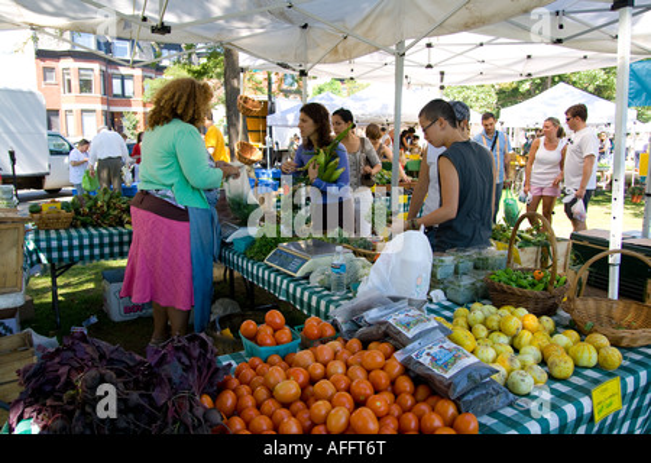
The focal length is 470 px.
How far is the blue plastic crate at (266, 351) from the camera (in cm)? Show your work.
Edge pixels: (243, 347), (300, 342)
Physical size: about 23.0 cm
Size in pixels = sqrt((300 - 243)^2 + (347 - 342)^2) = 57 px
Depth = focal length * physical size / size in pixels = 470 * 23.0 / 57 = 189.6 cm
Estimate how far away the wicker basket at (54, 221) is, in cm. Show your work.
Edge pixels: (31, 220), (73, 216)
Physical size: about 36.6 cm
Size in pixels = sqrt((73 - 31)^2 + (220 - 216)^2) = 42 px
Depth = focal length * physical size / size in pixels = 470 * 36.6 / 42 = 409.6 cm
